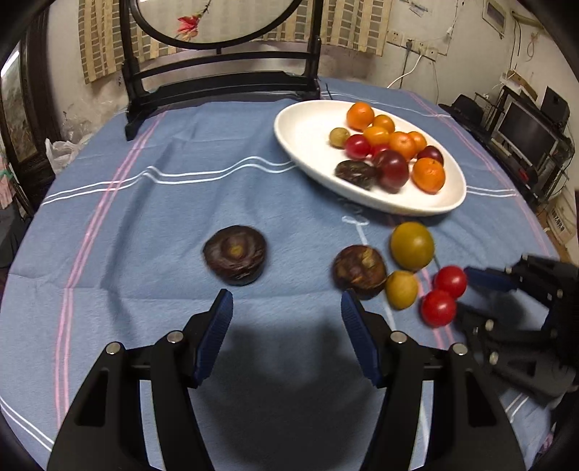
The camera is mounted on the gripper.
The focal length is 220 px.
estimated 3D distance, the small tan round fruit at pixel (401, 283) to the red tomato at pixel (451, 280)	5.2 cm
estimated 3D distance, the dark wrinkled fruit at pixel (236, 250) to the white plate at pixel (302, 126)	21.1 cm
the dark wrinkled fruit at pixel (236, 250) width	4.3 cm
